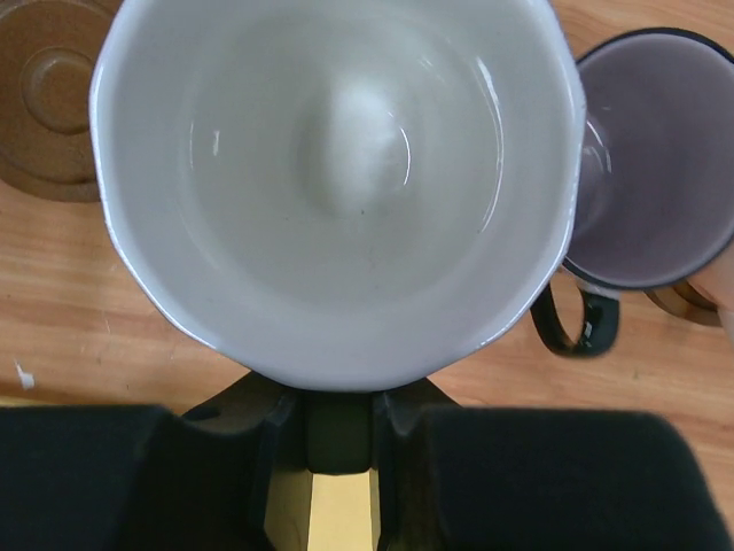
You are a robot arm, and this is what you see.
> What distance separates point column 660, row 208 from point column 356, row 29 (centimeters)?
16.2 centimeters.
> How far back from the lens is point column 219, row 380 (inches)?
9.9 inches.
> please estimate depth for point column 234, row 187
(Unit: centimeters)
10.2 centimeters.
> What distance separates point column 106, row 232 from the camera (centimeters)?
23.6 centimeters.
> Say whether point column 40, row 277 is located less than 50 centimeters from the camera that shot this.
Yes.
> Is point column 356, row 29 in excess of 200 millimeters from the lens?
No.
